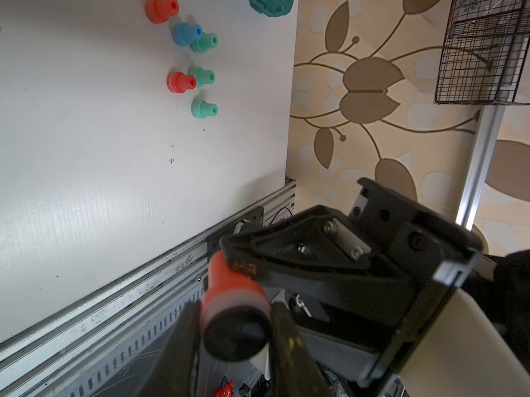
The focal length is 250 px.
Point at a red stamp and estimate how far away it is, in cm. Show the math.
Location: (232, 290)
Endpoints: (201, 304), (270, 310)
Apparent size = √((270 - 201)² + (310 - 304)²) = 69 px
True size ≈ 2.4 cm
Depth = focal length × true size / apparent size = 250 × 2.4 / 69 = 8.7 cm
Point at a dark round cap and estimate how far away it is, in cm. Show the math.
Location: (236, 331)
Endpoints: (200, 304), (270, 310)
Apparent size = √((270 - 200)² + (310 - 304)²) = 70 px
True size ≈ 2.4 cm
Depth = focal length × true size / apparent size = 250 × 2.4 / 70 = 8.6 cm
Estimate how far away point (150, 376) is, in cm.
6.2
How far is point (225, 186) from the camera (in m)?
0.49
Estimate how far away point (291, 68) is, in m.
0.63
